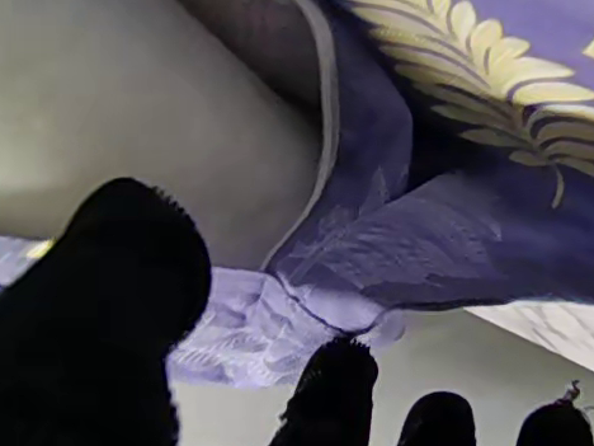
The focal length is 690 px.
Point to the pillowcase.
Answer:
[397,235]

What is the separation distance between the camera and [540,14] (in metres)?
0.10

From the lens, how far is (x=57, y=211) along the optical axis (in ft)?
0.39

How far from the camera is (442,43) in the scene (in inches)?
4.74

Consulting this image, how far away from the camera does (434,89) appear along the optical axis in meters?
0.13
